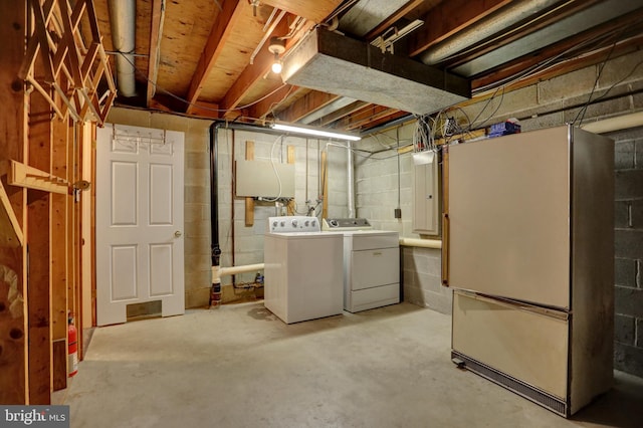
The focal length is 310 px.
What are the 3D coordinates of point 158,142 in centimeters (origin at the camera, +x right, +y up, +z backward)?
(-183, 81, -352)

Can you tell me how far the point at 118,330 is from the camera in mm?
3145

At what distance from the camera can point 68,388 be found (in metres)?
2.06

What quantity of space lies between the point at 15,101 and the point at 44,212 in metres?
0.64

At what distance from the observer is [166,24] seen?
238 centimetres

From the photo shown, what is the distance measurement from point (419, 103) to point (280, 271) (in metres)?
2.20

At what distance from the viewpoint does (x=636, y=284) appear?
7.16ft

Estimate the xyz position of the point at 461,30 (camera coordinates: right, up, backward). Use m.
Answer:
(0.94, 1.23, -2.11)

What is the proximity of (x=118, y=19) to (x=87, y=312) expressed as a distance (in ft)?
9.10

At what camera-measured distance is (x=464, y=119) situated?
11.1ft

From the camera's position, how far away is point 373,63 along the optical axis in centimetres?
222

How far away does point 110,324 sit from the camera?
3.26 metres

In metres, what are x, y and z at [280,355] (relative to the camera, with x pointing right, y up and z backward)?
(-0.33, -1.16, -2.57)

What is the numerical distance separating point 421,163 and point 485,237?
1723 mm

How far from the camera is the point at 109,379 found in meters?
2.19

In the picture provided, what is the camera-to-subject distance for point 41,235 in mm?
1618

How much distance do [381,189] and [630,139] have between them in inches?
104

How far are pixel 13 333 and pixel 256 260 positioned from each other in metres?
3.04

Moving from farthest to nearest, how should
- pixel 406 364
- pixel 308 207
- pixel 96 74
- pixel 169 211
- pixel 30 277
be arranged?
pixel 308 207 → pixel 169 211 → pixel 406 364 → pixel 96 74 → pixel 30 277

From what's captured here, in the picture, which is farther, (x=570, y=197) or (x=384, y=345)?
(x=384, y=345)

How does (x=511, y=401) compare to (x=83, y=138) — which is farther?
(x=83, y=138)

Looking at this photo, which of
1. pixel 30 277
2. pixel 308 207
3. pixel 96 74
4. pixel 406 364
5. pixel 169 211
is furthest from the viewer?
pixel 308 207

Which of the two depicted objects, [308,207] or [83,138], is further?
[308,207]
